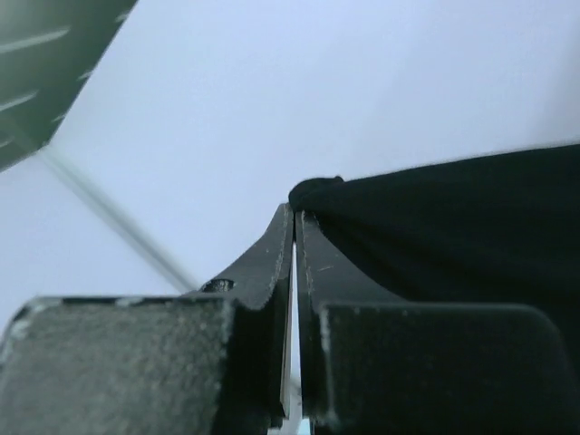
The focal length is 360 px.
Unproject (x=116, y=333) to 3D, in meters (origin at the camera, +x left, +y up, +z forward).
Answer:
(0.018, -0.012, 0.038)

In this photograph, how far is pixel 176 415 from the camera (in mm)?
38

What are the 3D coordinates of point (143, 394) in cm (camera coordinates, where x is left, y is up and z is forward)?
(1.5, -1.9, 3.8)

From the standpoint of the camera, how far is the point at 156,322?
0.039 metres

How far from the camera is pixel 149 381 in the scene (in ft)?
0.125

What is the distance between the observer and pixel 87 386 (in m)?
0.038

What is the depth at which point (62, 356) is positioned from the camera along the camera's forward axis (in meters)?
0.038

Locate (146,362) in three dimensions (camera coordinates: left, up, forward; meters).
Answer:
(0.015, -0.016, 0.038)

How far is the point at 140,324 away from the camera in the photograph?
0.039 metres

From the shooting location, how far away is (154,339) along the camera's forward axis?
3.8cm

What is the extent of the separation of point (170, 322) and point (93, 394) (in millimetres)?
11

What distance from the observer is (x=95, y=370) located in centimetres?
3.8

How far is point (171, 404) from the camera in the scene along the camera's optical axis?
3.8 centimetres
